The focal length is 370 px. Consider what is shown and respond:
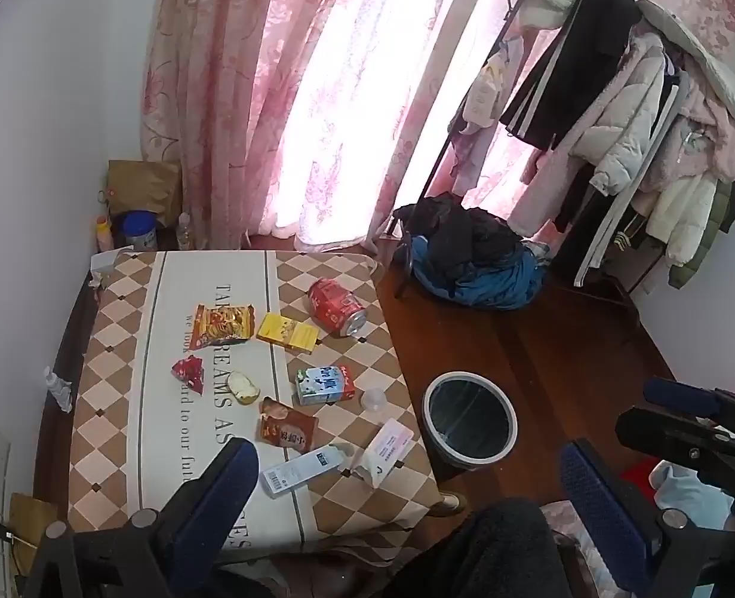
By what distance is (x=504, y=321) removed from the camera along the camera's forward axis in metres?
1.461

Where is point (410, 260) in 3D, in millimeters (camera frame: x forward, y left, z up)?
(1325, -155, 142)

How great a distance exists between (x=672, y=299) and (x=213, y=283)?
6.941ft

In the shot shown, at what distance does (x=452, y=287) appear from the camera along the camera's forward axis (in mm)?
1331

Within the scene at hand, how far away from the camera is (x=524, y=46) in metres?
0.911

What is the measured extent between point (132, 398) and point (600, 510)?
579 mm

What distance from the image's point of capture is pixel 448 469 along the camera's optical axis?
2.638ft

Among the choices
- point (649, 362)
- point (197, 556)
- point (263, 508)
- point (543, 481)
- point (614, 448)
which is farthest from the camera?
point (649, 362)

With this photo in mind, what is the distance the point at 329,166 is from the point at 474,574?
118.2cm

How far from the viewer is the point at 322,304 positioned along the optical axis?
0.632m

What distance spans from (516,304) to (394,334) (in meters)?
0.572

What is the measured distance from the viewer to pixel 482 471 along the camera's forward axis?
3.144 ft

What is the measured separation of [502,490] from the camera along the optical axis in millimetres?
924

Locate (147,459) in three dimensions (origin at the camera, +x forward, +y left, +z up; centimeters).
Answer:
(40.4, 31.1, -20.9)

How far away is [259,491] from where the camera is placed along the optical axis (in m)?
0.421

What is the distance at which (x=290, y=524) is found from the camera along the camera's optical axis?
401mm

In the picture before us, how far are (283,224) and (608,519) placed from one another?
1.462 meters

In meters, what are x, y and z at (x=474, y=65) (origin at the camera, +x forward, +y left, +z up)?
(1.047, -0.343, 0.822)

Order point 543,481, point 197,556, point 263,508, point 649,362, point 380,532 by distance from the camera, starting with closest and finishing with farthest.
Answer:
point 197,556, point 263,508, point 380,532, point 543,481, point 649,362

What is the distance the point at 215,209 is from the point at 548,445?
1.371 m

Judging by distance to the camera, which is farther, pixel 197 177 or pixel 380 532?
pixel 197 177

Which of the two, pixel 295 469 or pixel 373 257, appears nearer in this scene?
pixel 295 469

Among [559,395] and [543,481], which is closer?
[543,481]
